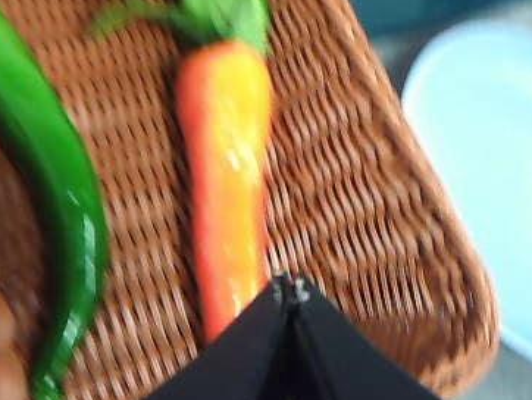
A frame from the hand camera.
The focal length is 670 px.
If the wrist camera were rolled a half turn about its viewing axis before the shot, which side of the carrot would the long green chilli pepper at (16, 122) appear on, right or left?

Right

If I flick the long green chilli pepper at (16, 122) sideways toward whichever left-or-right border of the image is farthest, does it go left or right?

Right

